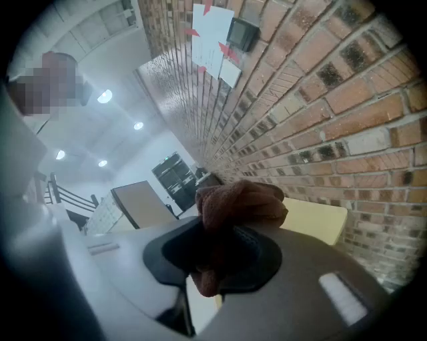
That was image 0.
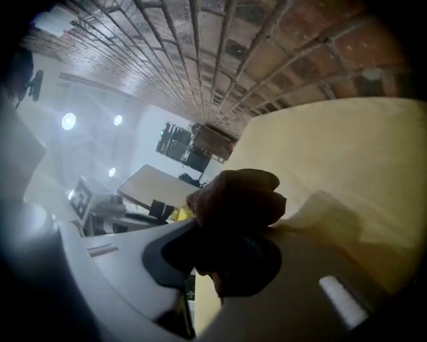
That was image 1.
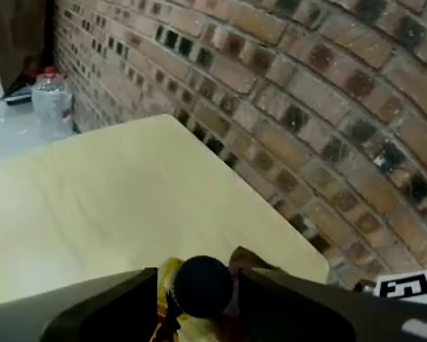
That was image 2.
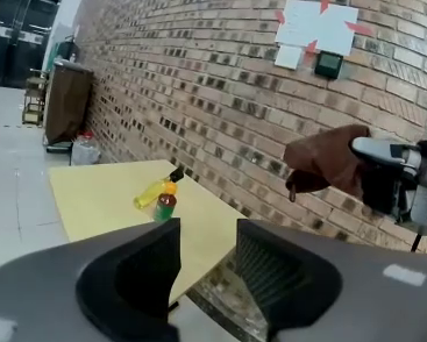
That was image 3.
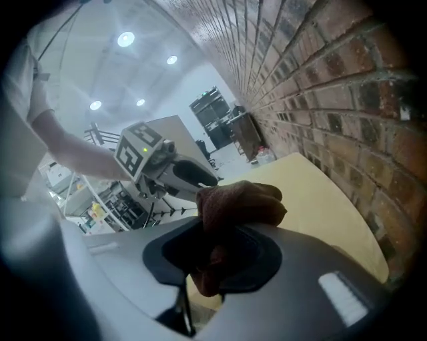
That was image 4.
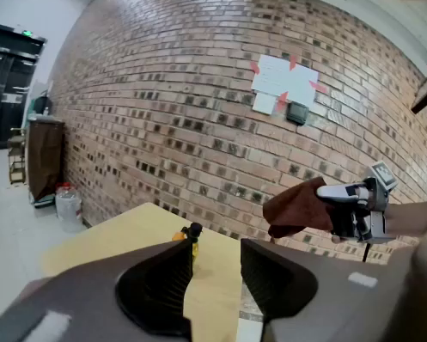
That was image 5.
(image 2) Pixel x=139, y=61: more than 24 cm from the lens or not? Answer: Yes.
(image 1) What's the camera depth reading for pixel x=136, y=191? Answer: 139.9 cm.
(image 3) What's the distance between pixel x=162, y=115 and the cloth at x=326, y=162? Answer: 96.0 cm.
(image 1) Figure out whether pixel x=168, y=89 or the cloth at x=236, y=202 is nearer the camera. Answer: The cloth at x=236, y=202.
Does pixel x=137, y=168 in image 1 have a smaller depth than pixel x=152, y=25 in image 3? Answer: No.
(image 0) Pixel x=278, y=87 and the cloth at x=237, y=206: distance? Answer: 34.0 cm.
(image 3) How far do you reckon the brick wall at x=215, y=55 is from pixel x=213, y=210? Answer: 72.4 cm.
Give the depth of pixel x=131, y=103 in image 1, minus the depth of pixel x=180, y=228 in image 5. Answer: 316.2 cm.
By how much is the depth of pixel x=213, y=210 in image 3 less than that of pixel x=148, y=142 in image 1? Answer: 396.6 cm.
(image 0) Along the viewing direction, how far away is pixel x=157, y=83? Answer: 120.2 cm.
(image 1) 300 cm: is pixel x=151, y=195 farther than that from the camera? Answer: No.
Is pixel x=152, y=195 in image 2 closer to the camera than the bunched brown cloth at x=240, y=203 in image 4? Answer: No.
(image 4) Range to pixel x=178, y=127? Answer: 194.8 cm.
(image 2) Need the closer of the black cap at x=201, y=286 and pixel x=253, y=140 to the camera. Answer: The black cap at x=201, y=286.
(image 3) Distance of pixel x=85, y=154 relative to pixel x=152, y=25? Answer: 128.5 cm.
